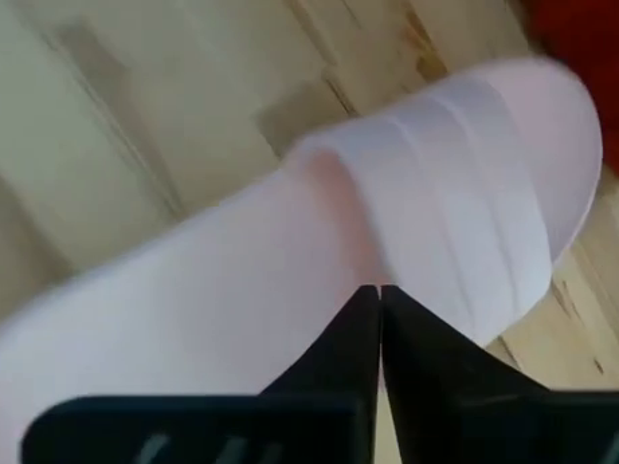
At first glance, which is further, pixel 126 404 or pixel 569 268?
pixel 569 268

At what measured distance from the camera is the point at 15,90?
0.526 ft

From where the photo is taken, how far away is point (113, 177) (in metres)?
0.167

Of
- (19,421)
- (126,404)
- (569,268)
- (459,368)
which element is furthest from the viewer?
(569,268)

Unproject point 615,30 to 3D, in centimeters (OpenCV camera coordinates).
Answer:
(11.6, -7.7, 15.5)

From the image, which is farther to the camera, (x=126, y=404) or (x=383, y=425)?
(x=383, y=425)

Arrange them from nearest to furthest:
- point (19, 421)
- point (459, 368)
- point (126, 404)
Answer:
point (126, 404) < point (459, 368) < point (19, 421)

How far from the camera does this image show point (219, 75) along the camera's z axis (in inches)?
6.78

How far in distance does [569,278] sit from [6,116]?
0.806ft

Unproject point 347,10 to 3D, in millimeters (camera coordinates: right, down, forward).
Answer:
(16, -93, 180)

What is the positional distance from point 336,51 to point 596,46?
106 mm

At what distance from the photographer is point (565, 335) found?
20.3 centimetres

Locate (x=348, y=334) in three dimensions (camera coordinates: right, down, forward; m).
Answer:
(0.007, 0.018, 0.076)

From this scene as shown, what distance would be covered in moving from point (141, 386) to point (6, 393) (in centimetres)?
4.1

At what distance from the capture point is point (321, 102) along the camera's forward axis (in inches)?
7.08

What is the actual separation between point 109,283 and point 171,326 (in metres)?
0.025

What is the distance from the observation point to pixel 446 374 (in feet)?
0.202

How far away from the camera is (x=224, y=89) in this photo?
0.173 metres

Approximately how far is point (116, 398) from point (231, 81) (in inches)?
6.12

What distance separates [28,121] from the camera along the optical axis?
0.530 ft

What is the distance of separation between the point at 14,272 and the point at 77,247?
2.2 cm

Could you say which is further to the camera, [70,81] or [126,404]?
[70,81]

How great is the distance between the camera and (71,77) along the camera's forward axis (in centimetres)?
16.3
